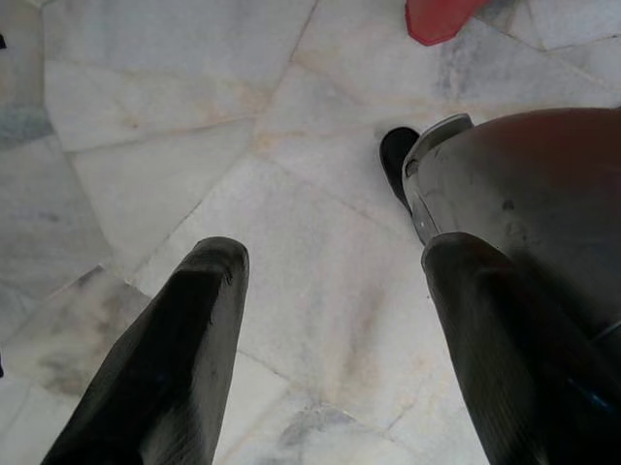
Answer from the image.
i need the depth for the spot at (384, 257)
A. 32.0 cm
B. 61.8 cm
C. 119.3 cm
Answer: B
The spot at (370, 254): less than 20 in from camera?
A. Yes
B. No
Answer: B
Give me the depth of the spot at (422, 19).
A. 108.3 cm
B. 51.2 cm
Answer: B
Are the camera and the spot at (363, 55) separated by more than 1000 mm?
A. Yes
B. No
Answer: B
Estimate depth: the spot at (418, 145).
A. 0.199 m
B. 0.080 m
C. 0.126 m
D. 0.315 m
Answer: D
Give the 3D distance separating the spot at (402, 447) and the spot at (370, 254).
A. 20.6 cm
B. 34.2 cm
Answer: B
